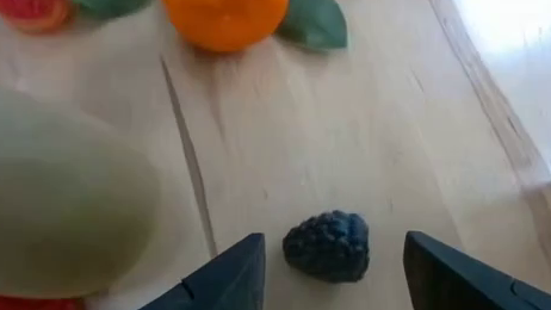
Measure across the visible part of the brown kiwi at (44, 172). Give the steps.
Physical size ≈ 4.9 cm
Opposite edges: (44, 99), (44, 297)
Apparent size = 297 - 99 = 198 px
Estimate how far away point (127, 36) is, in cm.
14.5
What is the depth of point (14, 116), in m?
0.091
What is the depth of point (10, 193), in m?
0.085
